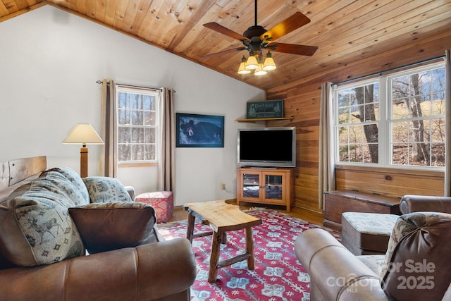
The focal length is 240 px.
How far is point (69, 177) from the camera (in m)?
1.639
